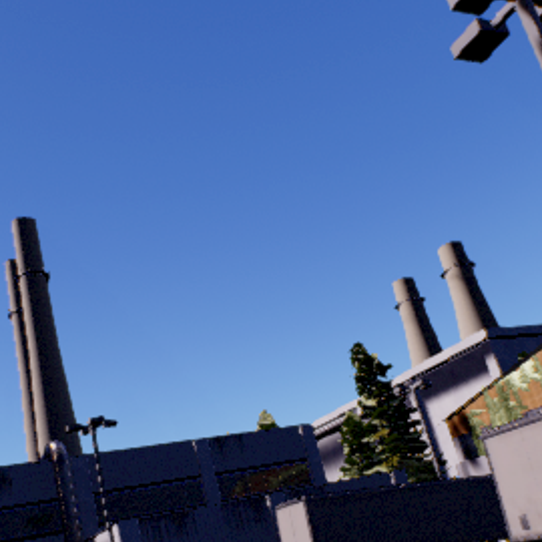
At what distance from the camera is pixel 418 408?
38928 mm

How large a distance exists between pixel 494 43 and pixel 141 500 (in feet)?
105

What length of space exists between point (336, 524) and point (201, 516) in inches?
324

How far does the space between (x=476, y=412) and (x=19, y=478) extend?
2634 cm

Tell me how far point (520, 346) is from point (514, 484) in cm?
4463

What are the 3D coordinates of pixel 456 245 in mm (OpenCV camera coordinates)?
(18394, -1494, 69667)

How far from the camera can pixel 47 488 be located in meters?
34.3

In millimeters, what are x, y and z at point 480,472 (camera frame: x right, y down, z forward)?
(11700, 11732, 36310)

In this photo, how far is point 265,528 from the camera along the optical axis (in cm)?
3081

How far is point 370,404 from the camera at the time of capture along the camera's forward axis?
1614 inches

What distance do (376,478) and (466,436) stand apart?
20.6ft

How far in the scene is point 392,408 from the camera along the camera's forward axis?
133 ft

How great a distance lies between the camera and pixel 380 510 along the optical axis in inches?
1005

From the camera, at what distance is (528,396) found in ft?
112

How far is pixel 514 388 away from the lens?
3491 cm

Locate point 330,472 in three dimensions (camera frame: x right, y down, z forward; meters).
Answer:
(7.00, 24.87, 75.45)

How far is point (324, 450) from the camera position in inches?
3016
